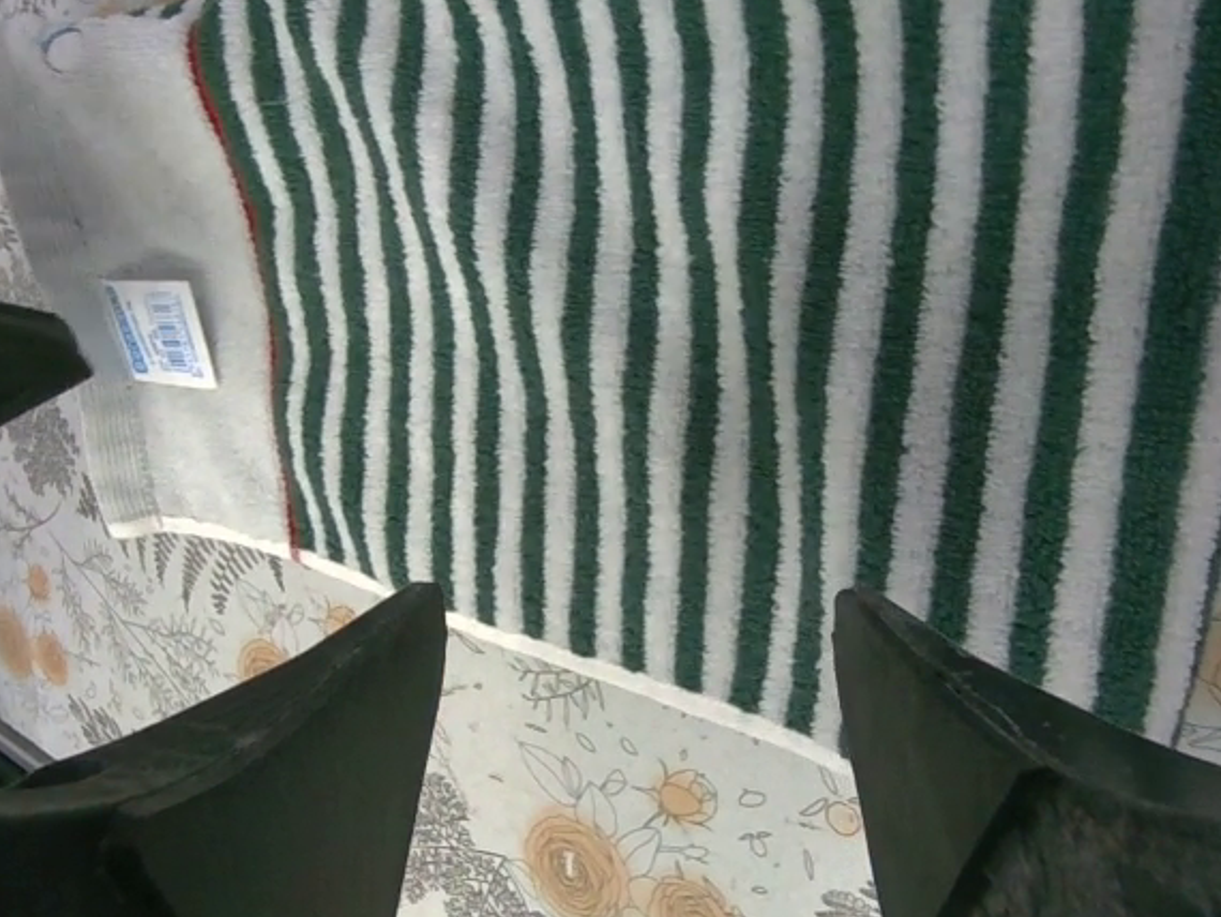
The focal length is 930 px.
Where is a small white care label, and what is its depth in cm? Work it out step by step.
Location: (151, 303)
Edges: (145, 281), (173, 384)
Apparent span = sqrt((173 - 145)**2 + (384 - 281)**2) = 107 px
Actual span ~ 3.4 cm
Depth = focal length * actual span / apparent span = 930 * 3.4 / 107 = 29.6 cm
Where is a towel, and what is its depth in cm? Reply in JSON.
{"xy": [744, 264], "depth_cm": 20.0}
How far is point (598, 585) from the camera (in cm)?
24.0
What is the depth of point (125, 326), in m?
0.308
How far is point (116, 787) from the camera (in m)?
0.068
